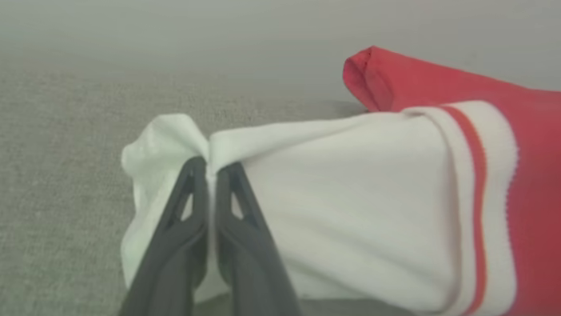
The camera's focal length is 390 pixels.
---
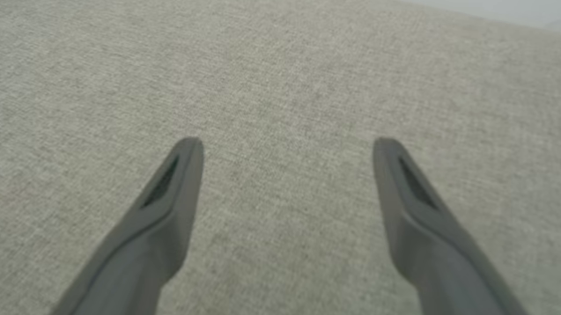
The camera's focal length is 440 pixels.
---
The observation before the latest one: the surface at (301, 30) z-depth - 0.37m
